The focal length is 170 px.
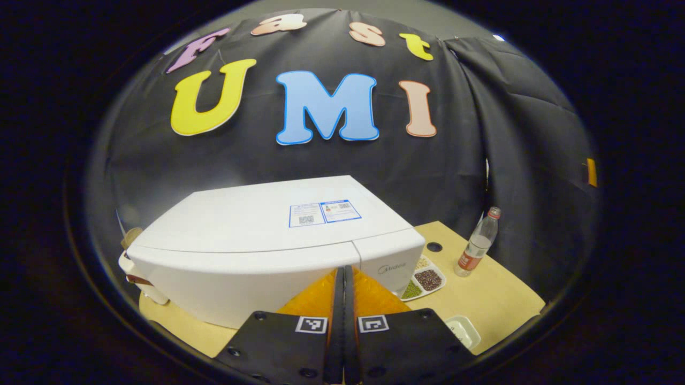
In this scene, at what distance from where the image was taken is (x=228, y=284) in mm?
124

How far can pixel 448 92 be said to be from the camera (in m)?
0.55

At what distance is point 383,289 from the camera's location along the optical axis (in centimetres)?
10.3

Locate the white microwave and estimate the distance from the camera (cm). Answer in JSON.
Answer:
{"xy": [256, 251], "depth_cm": 14.7}

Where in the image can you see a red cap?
[494, 213]

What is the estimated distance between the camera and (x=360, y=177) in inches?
24.07

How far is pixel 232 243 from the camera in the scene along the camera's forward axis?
156 millimetres

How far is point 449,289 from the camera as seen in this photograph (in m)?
0.33

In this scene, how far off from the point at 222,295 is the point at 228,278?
49mm

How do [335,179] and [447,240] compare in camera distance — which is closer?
[335,179]

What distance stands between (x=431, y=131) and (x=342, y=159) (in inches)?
16.50

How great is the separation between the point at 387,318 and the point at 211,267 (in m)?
0.16

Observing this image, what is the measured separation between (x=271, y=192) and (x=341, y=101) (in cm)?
41.8

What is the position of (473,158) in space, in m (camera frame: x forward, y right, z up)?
(0.666, 0.678, 0.225)

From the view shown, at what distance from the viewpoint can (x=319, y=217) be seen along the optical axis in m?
0.21

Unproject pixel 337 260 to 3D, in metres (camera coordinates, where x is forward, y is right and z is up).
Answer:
(0.142, -0.003, -0.064)

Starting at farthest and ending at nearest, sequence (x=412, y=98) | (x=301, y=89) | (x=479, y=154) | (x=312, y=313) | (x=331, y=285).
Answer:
(x=479, y=154) → (x=412, y=98) → (x=301, y=89) → (x=331, y=285) → (x=312, y=313)

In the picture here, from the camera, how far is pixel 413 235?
171mm

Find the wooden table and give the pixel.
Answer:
[492, 294]

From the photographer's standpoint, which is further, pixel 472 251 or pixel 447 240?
pixel 447 240
